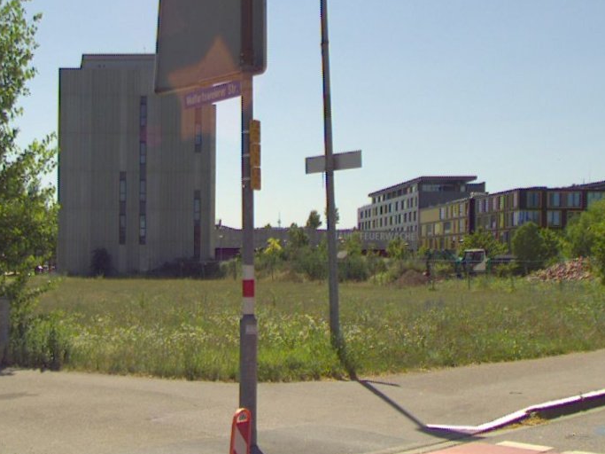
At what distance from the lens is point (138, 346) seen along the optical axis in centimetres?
1262

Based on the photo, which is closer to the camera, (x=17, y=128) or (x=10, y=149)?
(x=17, y=128)

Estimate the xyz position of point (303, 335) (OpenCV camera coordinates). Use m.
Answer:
(-0.02, 1.77, 15.03)

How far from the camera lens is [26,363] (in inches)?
490

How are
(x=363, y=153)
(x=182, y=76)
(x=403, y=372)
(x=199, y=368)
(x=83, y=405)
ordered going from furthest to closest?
(x=363, y=153) > (x=403, y=372) > (x=199, y=368) > (x=83, y=405) > (x=182, y=76)

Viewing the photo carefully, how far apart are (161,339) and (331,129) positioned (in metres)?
4.42

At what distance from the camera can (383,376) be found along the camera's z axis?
12205mm

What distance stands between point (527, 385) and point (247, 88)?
19.3ft

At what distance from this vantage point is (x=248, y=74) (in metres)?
8.03

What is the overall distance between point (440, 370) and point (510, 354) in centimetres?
249

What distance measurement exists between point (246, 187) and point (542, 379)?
20.3 ft

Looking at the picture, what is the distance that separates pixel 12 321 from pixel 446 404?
762 cm

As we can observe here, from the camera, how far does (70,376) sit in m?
11.4

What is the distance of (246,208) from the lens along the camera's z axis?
7.94 metres

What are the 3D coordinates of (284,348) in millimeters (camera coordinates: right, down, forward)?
(-288, 1701, 12934)

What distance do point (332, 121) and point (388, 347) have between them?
3454 millimetres

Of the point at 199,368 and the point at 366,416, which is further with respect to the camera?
the point at 199,368

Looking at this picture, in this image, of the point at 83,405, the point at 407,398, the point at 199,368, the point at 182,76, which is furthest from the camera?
the point at 199,368

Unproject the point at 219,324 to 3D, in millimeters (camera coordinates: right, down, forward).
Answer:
(-1621, 1806, 16827)

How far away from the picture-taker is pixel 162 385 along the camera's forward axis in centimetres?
1088

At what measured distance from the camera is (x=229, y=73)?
831cm

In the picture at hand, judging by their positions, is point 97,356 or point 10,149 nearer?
point 97,356

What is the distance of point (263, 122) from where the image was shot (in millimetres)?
8031
